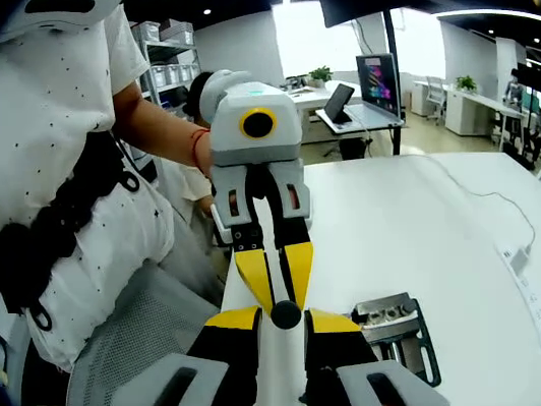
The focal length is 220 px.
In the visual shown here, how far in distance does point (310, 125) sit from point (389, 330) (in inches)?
125.56

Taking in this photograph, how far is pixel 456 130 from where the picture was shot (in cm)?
230.6

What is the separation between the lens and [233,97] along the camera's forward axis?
0.14 m

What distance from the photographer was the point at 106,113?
0.19 m

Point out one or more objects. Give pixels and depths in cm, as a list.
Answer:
- stopper [285,313]: 11.3 cm

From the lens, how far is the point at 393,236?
0.38 meters

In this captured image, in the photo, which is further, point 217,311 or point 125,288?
point 217,311

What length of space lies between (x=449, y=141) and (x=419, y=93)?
1.35 metres

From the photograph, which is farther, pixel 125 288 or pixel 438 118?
pixel 438 118

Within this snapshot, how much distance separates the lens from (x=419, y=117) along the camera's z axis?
318.0 centimetres

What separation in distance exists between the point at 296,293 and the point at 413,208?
0.43m

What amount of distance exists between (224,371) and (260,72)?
441.9 centimetres

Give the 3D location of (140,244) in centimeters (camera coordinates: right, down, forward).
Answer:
(-16.5, 5.2, 23.5)

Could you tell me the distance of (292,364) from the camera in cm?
23.4

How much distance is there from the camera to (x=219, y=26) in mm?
3124

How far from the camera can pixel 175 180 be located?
799 mm

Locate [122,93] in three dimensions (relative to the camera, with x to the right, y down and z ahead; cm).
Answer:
(-24.9, -18.3, 26.3)

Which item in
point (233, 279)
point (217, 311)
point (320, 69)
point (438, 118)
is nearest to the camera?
point (217, 311)
